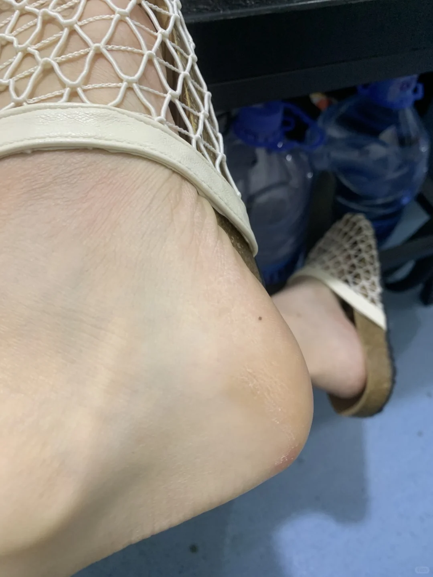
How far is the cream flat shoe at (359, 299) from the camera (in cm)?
52.8
